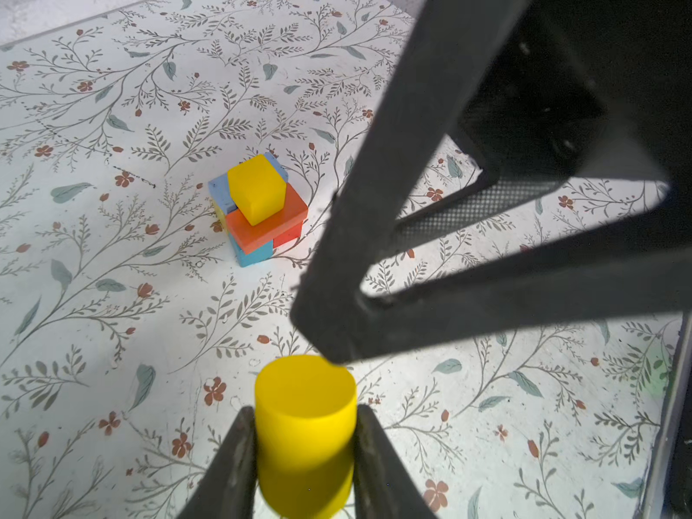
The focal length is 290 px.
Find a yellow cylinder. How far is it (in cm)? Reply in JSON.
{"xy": [305, 390], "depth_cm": 8.2}
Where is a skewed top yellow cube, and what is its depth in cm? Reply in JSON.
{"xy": [256, 182], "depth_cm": 20.0}
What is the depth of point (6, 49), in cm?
32.7
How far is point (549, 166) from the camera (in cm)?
9.2
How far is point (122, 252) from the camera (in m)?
0.245
